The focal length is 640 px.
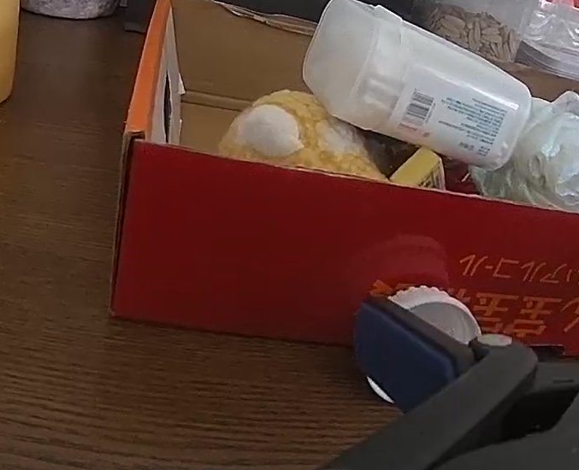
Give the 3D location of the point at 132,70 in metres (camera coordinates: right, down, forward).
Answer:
(-0.114, -0.120, 0.446)

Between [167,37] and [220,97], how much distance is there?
99 millimetres

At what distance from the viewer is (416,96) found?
233 millimetres

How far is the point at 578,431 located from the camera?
73 millimetres

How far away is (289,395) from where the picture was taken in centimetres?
21.0

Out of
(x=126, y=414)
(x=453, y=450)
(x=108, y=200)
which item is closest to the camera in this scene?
(x=453, y=450)

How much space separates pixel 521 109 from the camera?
25.0 centimetres

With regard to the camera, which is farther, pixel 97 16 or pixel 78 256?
pixel 97 16

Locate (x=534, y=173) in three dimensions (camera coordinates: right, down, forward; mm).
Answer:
(111, -24, 270)

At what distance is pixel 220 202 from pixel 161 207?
0.060ft

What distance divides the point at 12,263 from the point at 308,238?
114mm

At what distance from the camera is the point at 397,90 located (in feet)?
0.757

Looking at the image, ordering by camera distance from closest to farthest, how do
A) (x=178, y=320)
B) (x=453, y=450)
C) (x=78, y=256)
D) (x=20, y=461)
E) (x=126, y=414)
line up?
(x=453, y=450)
(x=20, y=461)
(x=126, y=414)
(x=178, y=320)
(x=78, y=256)

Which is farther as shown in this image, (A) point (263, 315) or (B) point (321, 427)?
(A) point (263, 315)

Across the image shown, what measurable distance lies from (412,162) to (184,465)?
143mm

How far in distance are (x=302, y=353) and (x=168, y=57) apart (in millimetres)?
165

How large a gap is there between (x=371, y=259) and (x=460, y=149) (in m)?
0.071

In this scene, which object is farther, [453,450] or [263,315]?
[263,315]

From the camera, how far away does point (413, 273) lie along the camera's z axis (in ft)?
0.716

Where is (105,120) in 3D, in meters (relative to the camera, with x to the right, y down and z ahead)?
(-0.107, -0.067, 0.359)

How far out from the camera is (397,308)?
13.6cm

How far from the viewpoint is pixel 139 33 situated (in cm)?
52.6

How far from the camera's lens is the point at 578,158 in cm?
26.9
